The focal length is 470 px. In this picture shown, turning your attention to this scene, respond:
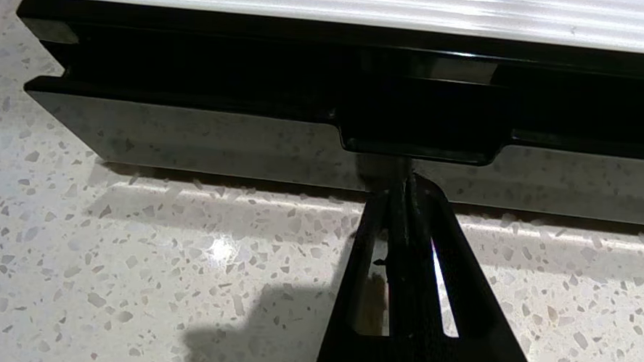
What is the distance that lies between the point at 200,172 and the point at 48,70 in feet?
0.281

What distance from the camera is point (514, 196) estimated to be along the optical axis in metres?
0.150

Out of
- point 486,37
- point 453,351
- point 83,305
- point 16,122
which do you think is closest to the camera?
point 453,351

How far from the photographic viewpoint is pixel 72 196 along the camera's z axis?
18.4cm

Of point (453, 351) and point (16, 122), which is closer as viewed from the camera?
point (453, 351)

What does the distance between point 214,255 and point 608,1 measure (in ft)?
0.473

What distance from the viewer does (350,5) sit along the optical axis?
0.125m

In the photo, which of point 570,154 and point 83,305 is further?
point 83,305

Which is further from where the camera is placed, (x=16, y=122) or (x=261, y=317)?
(x=16, y=122)

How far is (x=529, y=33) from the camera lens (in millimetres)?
117

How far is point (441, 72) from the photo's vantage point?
0.121 meters

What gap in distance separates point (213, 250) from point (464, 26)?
11.0 cm

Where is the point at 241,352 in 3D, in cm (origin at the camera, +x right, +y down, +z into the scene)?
(-2.6, 5.6, 15.3)

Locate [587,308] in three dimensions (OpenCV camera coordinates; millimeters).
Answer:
(90, 43, 149)

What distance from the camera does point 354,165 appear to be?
0.150 m

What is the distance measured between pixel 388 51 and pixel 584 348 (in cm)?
11.4

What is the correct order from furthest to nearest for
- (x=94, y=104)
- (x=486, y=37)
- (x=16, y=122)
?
(x=16, y=122), (x=94, y=104), (x=486, y=37)

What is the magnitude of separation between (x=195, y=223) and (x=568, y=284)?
13.4cm

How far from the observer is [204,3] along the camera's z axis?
0.424 ft

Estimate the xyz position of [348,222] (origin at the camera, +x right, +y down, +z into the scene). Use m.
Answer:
(0.010, 0.015, 0.170)

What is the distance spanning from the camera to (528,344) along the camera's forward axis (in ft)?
0.477

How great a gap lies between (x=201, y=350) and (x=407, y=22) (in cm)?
11.9

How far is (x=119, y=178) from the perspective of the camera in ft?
0.609
